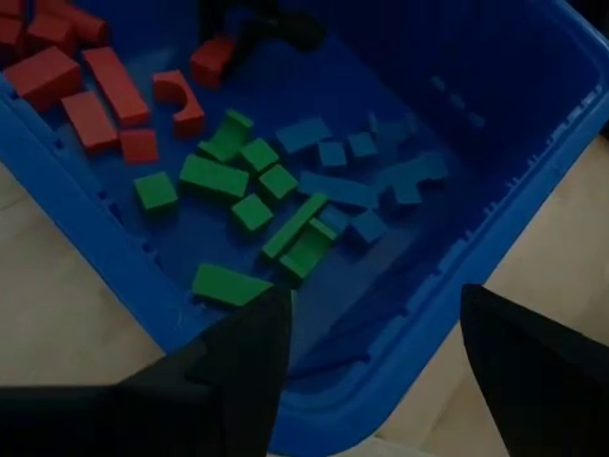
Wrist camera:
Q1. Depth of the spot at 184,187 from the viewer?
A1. 39.6 cm

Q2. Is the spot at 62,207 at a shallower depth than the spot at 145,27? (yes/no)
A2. yes

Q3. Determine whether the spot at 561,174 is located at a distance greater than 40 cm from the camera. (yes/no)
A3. no

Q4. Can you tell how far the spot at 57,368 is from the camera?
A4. 33.4 cm

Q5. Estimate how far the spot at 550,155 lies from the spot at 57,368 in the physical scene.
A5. 39.7 cm

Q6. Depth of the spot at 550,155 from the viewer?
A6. 26.4 cm

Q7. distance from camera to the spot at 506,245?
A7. 22.4 cm

